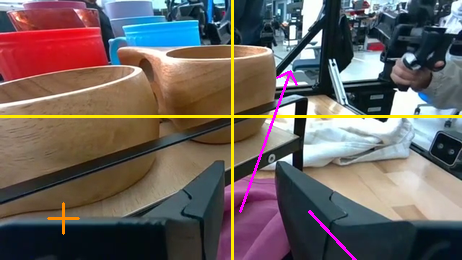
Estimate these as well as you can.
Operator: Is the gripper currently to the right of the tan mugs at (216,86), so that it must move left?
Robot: Yes.
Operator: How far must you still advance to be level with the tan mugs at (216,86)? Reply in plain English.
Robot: 5.3 cm forward.
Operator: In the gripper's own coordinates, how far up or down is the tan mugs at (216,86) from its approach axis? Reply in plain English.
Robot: Go 3.2 cm up.
